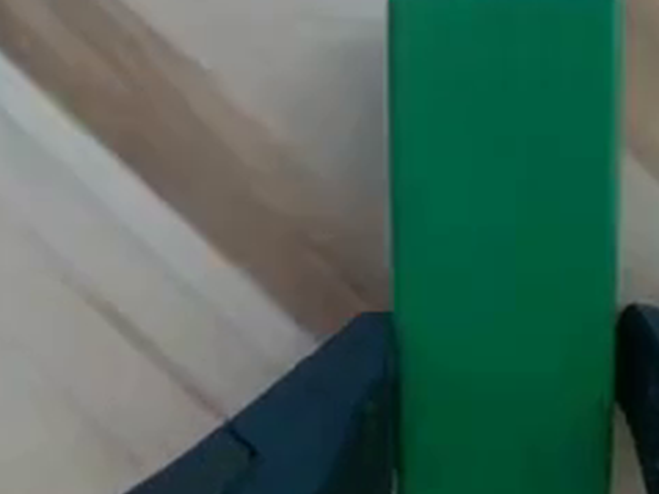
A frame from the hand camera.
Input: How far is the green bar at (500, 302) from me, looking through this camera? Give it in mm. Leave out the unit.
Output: 88
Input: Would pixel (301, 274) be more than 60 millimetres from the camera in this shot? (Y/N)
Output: Y
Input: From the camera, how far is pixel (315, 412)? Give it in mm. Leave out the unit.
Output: 79
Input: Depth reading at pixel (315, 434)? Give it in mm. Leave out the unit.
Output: 75
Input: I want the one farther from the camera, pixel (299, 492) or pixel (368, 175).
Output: pixel (368, 175)
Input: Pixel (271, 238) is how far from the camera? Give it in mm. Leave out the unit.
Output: 99
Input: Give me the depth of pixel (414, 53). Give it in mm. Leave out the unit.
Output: 85
